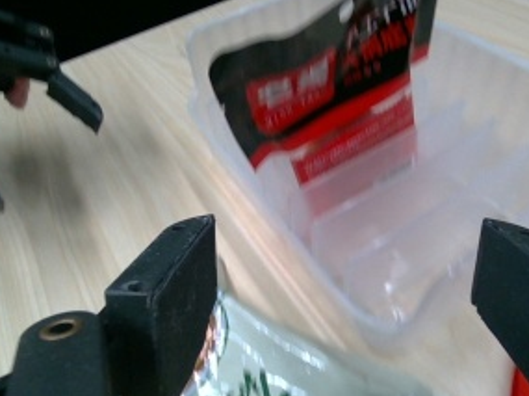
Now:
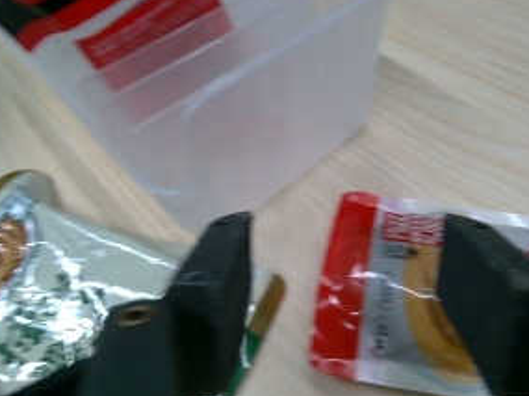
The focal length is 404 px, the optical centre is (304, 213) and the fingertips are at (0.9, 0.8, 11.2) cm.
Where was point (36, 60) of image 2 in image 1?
[257, 177]
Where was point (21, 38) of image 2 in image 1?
[252, 158]
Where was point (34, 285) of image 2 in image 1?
[222, 377]
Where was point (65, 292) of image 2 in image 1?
[251, 390]
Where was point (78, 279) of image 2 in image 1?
[263, 378]
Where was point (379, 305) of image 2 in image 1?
out of view
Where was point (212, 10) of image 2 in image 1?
[405, 129]
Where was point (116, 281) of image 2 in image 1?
[299, 385]
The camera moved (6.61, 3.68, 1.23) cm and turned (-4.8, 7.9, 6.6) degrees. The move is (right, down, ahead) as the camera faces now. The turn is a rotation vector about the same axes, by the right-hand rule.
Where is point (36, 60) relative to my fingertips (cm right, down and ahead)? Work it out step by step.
Match in image 1: (257, 177)
Lens distortion: small
Without the rotation = (257, 177) rotated by (4.8, -7.9, -6.6) degrees = (192, 150)
Shift in x = 192 - 36 = 156 px
Pixels from centre = 192 - 304 = -112 px
Depth = (focal length * move right - pixels from centre * move ahead) / shift = (404 * 6.61 - (-112) * 1.23) / 156 = (2670.44 - (-137.76)) / 156 = 2808.2 / 156 = 18.0 cm
Right of the camera ~ -12.1 cm
Down from the camera ~ -6.9 cm
From the fingertips = (right, down, depth) - fingertips = (-12.1, -6.9, 18.0) - (0.9, 0.8, 11.2) = (-13.0, -7.7, 6.8) cm
Between the fingers? no
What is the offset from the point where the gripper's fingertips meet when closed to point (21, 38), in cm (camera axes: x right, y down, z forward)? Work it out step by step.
Match in image 1: (252, 158)
Lens distortion: small
Without the rotation = (252, 158) rotated by (4.8, -7.9, -6.6) degrees = (185, 131)
Shift in x = 185 - 21 = 164 px
Pixels from centre = 185 - 304 = -119 px
Depth = (focal length * move right - pixels from centre * move ahead) / shift = (404 * 6.61 - (-119) * 1.23) / 164 = (2670.44 - (-146.37)) / 164 = 2816.81 / 164 = 17.2 cm
Right of the camera ~ -12.2 cm
Down from the camera ~ -7.5 cm
From the fingertips = (right, down, depth) - fingertips = (-12.2, -7.5, 17.2) - (0.9, 0.8, 11.2) = (-13.1, -8.3, 6.0) cm
Between the fingers? no
